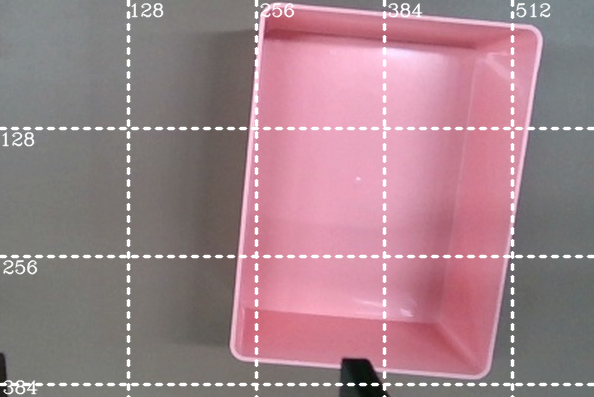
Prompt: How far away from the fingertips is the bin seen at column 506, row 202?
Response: That's about 44.2 cm.

